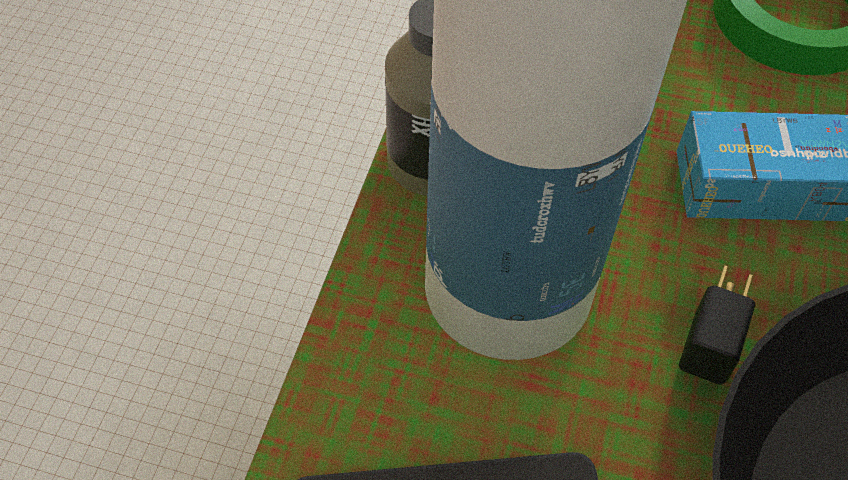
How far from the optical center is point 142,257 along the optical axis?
1547 mm

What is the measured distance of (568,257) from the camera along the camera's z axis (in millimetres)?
419

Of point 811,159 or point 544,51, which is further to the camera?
point 811,159

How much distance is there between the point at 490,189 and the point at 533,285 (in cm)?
6.7

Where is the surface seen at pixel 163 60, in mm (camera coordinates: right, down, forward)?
(-471, -324, 1781)

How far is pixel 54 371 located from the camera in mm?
1436

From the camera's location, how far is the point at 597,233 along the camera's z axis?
41.5 centimetres

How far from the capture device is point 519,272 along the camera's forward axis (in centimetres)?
42.3

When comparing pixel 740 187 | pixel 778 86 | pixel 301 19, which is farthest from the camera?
pixel 301 19

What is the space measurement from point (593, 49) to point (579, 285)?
0.158 metres

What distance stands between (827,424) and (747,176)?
0.428 ft

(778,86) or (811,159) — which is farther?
(778,86)

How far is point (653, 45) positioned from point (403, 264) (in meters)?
0.229

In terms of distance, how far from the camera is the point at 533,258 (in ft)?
1.358

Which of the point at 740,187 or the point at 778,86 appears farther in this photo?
the point at 778,86

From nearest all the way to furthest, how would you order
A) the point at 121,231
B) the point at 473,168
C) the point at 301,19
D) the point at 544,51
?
the point at 544,51 → the point at 473,168 → the point at 121,231 → the point at 301,19

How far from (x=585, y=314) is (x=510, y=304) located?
61 mm

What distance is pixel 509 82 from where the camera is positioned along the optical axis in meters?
0.331

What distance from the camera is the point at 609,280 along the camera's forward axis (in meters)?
0.519

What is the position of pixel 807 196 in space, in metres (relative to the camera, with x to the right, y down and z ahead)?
(0.204, -0.023, 0.523)

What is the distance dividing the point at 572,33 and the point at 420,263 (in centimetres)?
23.5

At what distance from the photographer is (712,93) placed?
593 millimetres

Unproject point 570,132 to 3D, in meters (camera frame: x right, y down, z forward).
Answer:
(0.051, -0.038, 0.346)
